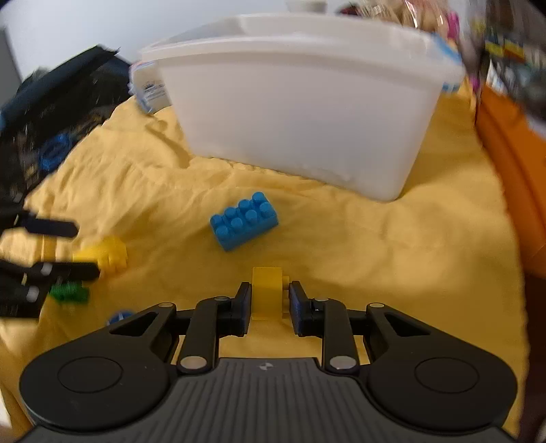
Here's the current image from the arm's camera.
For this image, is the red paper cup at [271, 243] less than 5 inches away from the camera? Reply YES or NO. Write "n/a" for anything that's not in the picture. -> n/a
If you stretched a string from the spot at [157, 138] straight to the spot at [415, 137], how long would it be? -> The estimated distance from the spot at [415, 137] to the spot at [157, 138] is 11.3 inches.
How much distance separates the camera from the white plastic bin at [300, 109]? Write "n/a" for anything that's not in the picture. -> The depth of the white plastic bin at [300, 109] is 7.0 inches.
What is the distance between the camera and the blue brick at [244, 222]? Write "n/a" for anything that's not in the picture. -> The range from the camera to the blue brick at [244, 222] is 7.6 inches.
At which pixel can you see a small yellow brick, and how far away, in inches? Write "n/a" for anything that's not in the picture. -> [268, 293], 5.2 inches
